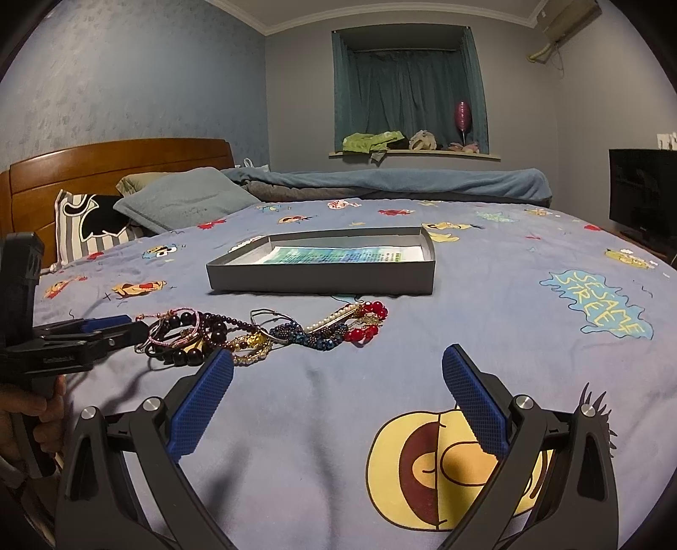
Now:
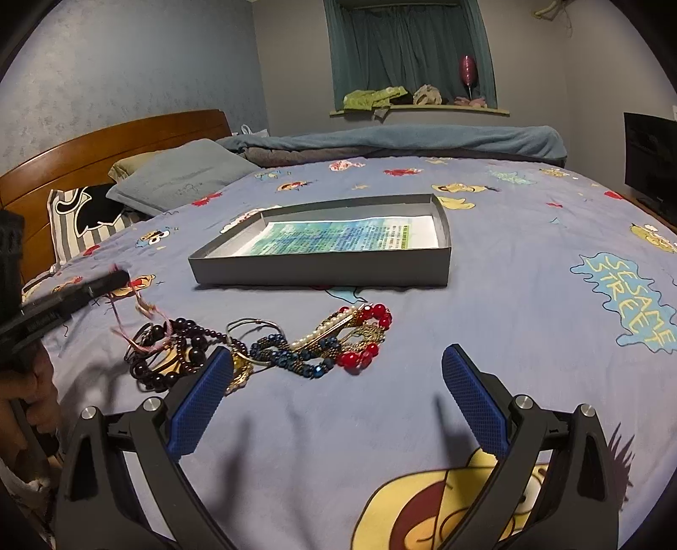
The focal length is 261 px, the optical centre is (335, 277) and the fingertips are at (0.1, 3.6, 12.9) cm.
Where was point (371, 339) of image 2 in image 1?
[372, 324]
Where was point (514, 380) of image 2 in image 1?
[488, 356]
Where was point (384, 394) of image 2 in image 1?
[384, 359]
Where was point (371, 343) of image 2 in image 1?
[372, 326]
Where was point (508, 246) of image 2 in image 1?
[485, 268]
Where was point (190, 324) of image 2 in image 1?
[208, 315]
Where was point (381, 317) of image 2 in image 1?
[379, 311]
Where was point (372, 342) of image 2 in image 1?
[373, 326]
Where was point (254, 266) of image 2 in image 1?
[269, 274]
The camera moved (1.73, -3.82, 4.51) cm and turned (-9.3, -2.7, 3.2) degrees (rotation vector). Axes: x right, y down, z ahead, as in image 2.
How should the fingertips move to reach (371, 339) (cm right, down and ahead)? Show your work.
Match in image 1: (372, 324)
Lens distortion: small
Without the rotation = (372, 324) rotated by (9.3, 2.7, -3.2) degrees = (385, 279)
Disparity in y = 279 - 339 = -60 px
Pixels from centre = 279 - 277 = 2 px
Depth = (focal length · move down - pixels from centre · move ahead) / disparity = (261 · (-3.82) - 2 · 4.51) / (-60) = (-997.02 - 9.02) / (-60) = -1006.04 / (-60) = 16.8 cm
Right of the camera = (x - centre x) · depth / focal length = (371 - 335) · 16.8 / 261 = 2.3 cm
Down from the camera = (y - centre y) · depth / focal length = (339 - 277) · 16.8 / 261 = 4.0 cm
From the fingertips = (right, down, depth) - fingertips = (2.3, 4.0, 16.8) - (0.1, 3.6, 12.9) = (2.2, 0.4, 3.9) cm
Between the fingers? no
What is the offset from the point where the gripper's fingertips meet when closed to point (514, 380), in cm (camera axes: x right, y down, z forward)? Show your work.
Match in image 1: (488, 356)
Lens distortion: too large to triangulate
Depth ≈ 11.8 cm
Right of the camera ≈ 10.6 cm
Down from the camera ≈ 6.0 cm
From the fingertips = (right, down, depth) - fingertips = (10.6, 6.0, 11.8) - (0.1, 3.6, 12.9) = (10.5, 2.4, -1.1) cm
Between the fingers? no
